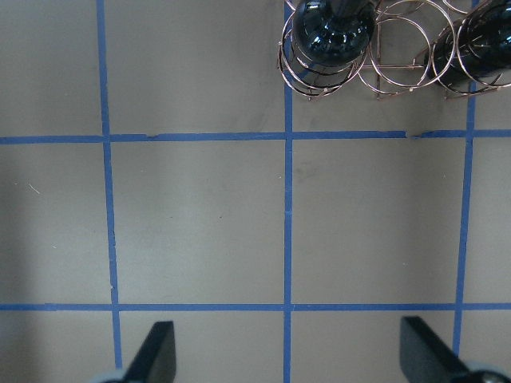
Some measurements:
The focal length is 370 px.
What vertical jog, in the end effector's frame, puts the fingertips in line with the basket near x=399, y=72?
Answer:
18.2 cm up.
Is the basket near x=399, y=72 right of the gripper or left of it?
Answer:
Right.
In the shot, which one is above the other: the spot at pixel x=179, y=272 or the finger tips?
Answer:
The spot at pixel x=179, y=272.
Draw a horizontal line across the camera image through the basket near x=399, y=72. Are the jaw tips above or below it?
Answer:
Below.
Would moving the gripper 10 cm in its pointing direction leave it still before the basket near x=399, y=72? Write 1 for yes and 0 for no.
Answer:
1
